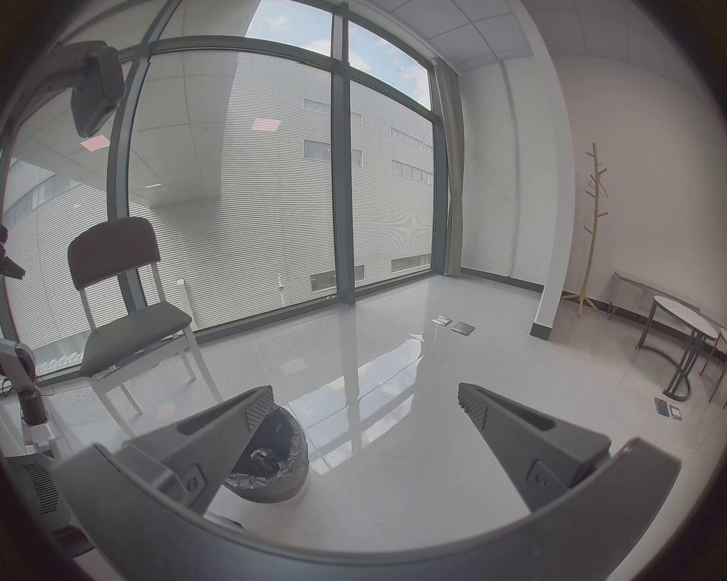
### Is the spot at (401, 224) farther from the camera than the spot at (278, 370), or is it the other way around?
The spot at (401, 224).

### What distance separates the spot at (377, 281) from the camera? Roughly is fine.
2.0 m.

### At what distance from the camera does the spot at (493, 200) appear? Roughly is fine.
2.0 m.

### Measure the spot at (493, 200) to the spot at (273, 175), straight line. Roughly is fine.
2.4 m.

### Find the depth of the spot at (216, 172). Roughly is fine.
0.9 m.

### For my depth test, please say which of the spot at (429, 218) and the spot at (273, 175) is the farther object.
The spot at (429, 218).

